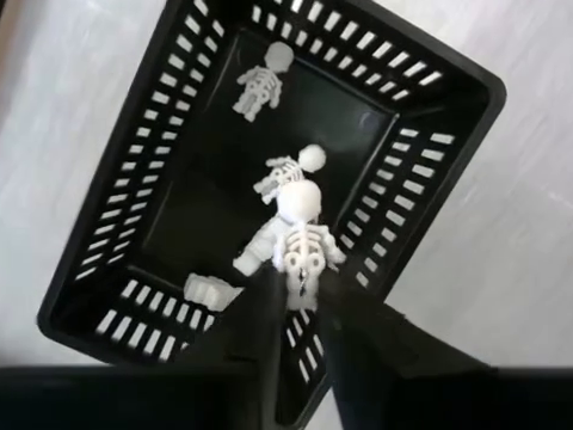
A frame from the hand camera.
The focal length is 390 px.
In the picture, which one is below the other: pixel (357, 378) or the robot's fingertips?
pixel (357, 378)
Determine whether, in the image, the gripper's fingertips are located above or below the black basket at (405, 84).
below
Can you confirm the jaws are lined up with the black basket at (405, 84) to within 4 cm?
nope
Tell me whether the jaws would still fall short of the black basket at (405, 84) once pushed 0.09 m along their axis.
nope
